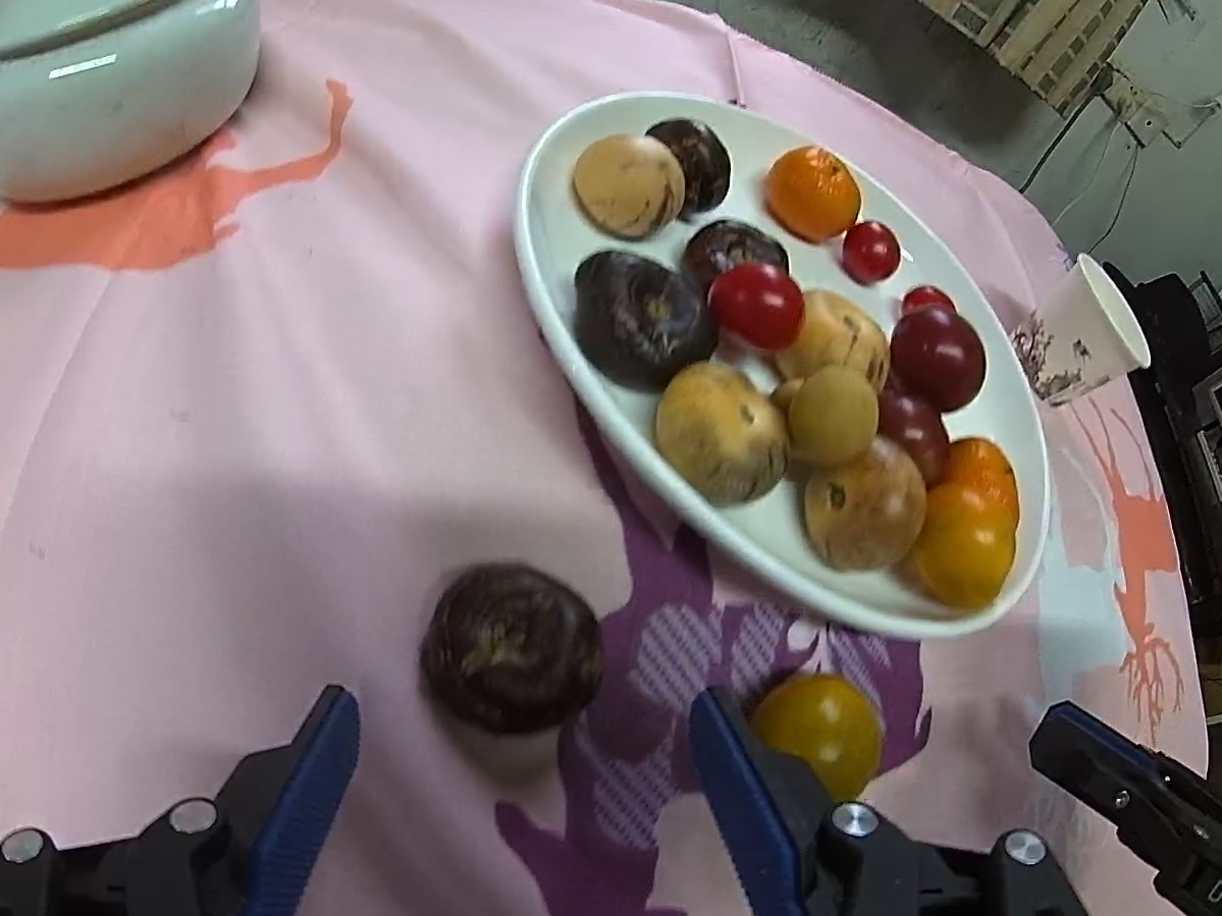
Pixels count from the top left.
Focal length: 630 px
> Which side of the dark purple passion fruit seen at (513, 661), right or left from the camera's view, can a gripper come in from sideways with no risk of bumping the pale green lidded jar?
right
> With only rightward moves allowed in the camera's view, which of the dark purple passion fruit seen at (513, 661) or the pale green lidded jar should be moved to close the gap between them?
the pale green lidded jar
